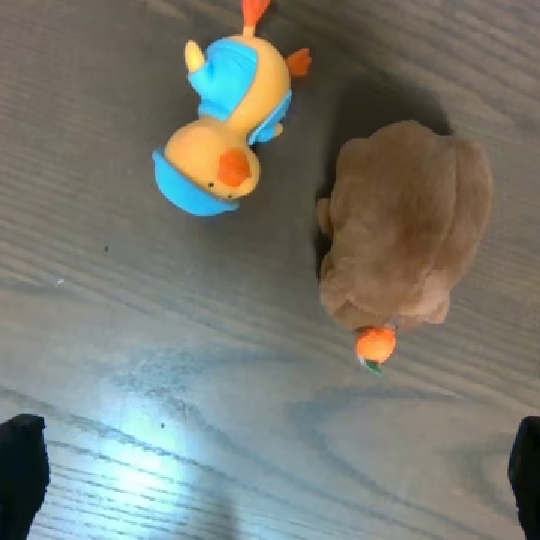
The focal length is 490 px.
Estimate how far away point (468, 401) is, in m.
0.310
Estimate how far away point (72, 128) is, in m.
0.290
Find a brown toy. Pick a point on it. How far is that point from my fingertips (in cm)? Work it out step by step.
Where the fingertips would meet: pixel (267, 443), depth: about 9.5 cm
Brown toy: pixel (404, 216), depth: about 22.4 cm
Forward = object depth - fingertip depth = 22.4 - 9.5 = 12.9 cm
Right of the fingertips: about 6.1 cm
Down from the fingertips: about -5.9 cm
Straight-line distance = sqrt(forward^2 + right^2 + down^2) = sqrt(12.9^2 + 6.1^2 + (-5.9)^2) = 15.4 cm
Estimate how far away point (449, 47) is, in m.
0.317
